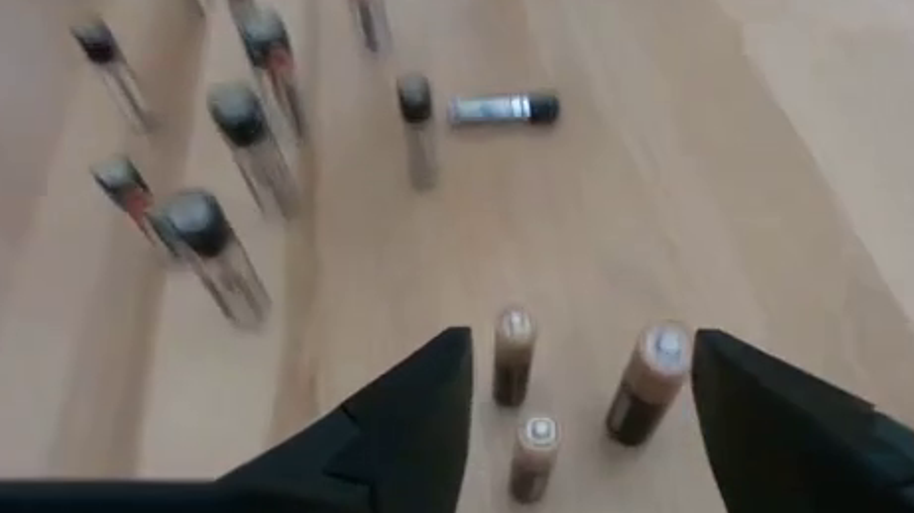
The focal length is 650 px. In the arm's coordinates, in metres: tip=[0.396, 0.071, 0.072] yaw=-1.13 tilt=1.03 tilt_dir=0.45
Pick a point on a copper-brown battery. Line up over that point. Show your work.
Copper-brown battery: at (657, 371)
Spot straight below the gripper: (569, 493)
Offset right in the image ≈ 0.018 m
Offset up in the image ≈ 0.012 m
Image right, in the arm's axes = (cos(yaw), sin(yaw)) = (cos(-1.13), sin(-1.13)) = (0.427, -0.904)
Image up, in the arm's axes = (-sin(yaw), cos(yaw)) = (0.904, 0.427)
Move = offset right * image right + offset up * image up = 0.018 * (0.427, -0.904) + 0.012 * (0.904, 0.427) = (0.019, -0.011) m
Target = tip + move = (0.396, 0.071) + (0.019, -0.011) = (0.415, 0.060) m
Length of the move = sqrt(0.019^2 + (-0.011)^2) = 0.022 m
Lined up before moving (within 0.02 m)? 0.022 >= 0.02, so no
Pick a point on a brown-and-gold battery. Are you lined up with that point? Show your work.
Brown-and-gold battery: at (516, 327)
Spot straight below the gripper: (569, 493)
Offset right in the image ≈ -0.014 m
Offset up in the image ≈ 0.025 m
Image right, in the arm's axes = (cos(yaw), sin(yaw)) = (cos(-1.13), sin(-1.13)) = (0.427, -0.904)
Image up, in the arm's axes = (-sin(yaw), cos(yaw)) = (0.904, 0.427)
Move = offset right * image right + offset up * image up = -0.014 * (0.427, -0.904) + 0.025 * (0.904, 0.427) = (0.017, 0.023) m
Target = tip + move = (0.396, 0.071) + (0.017, 0.023) = (0.413, 0.094) m
Length of the move = sqrt(0.017^2 + 0.023^2) = 0.029 m
Lined up (within 0.02 m)? 0.029 >= 0.02, so no
